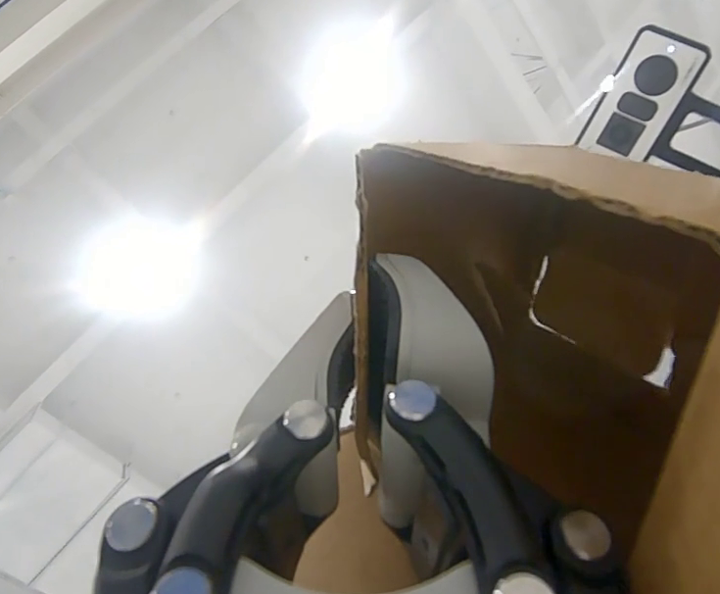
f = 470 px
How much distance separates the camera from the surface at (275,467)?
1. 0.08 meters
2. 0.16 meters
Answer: 1
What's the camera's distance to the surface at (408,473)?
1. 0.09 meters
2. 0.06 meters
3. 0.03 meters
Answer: 1
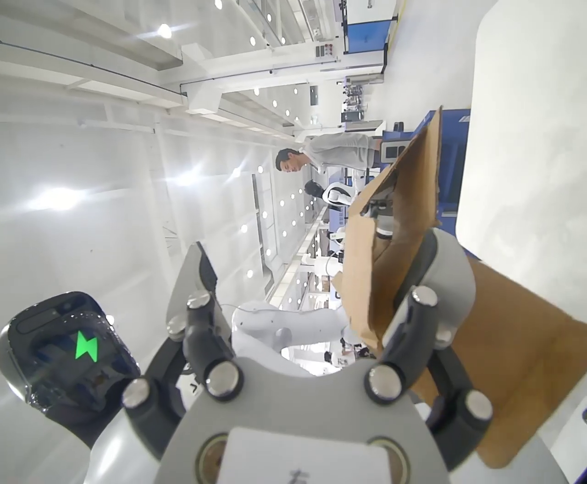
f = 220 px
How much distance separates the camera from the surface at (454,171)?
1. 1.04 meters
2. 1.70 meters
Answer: 1
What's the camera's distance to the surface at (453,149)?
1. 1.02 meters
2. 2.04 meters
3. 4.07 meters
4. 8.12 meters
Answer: 1
